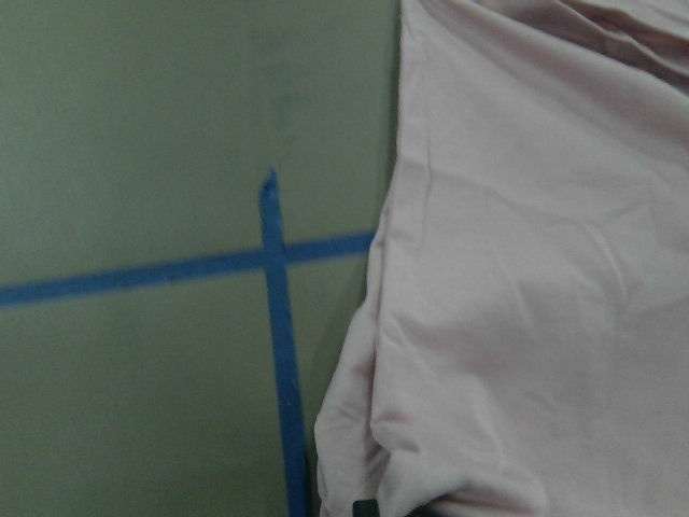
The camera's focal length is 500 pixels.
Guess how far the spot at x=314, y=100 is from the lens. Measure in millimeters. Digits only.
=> 275
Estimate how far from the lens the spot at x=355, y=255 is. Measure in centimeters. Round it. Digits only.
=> 24
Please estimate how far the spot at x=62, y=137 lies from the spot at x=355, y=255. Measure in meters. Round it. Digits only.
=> 0.19
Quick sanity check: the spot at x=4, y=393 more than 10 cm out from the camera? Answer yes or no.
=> yes
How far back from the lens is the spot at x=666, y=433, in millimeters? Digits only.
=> 200
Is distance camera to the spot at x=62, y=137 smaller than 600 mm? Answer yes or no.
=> yes
